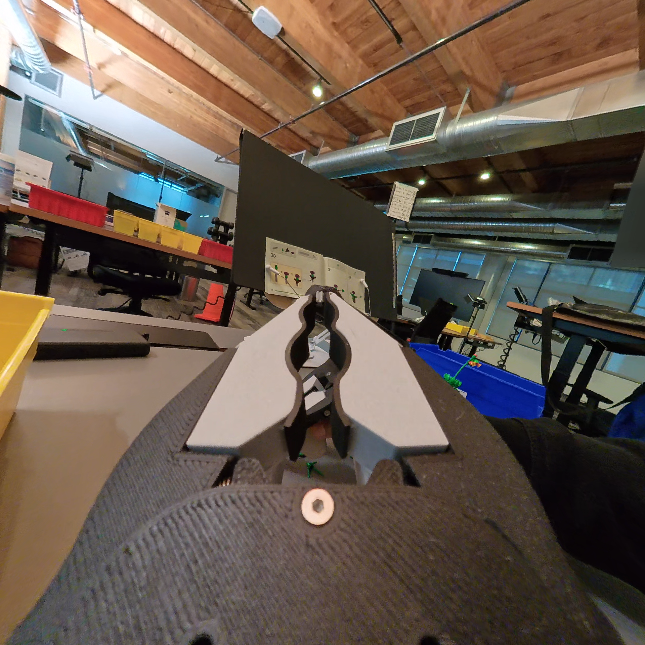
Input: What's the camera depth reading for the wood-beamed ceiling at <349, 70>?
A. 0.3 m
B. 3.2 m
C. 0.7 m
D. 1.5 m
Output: B. 3.2 m
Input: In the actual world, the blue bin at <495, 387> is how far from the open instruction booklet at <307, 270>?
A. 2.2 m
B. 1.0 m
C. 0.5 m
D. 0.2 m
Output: C. 0.5 m
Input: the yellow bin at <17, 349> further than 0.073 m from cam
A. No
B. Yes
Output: B. Yes
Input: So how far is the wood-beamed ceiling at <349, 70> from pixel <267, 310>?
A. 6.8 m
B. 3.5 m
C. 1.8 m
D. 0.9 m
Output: B. 3.5 m
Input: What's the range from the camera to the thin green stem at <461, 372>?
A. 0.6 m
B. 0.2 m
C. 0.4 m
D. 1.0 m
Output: A. 0.6 m
